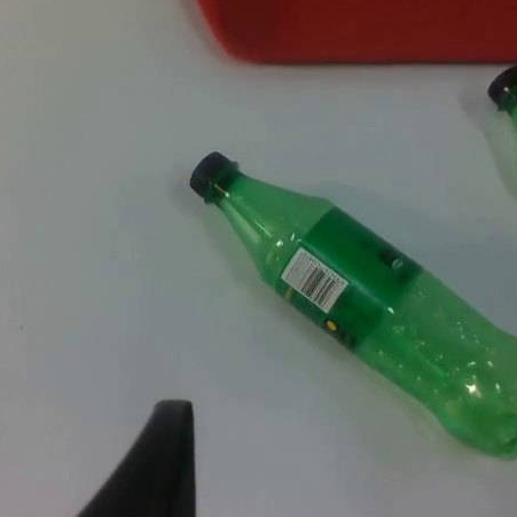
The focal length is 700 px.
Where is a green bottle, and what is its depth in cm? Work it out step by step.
Position in the image: (488, 385)
Endpoints: (339, 341), (404, 255)
Size in the image = √((404 − 339)² + (341 − 255)²) = 108 px
Actual size ≈ 6.0 cm
Depth = focal length × actual size / size in the image = 700 × 6.0 / 108 = 38.9 cm
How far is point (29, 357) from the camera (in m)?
0.400
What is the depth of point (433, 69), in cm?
54.3
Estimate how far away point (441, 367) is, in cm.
37.3
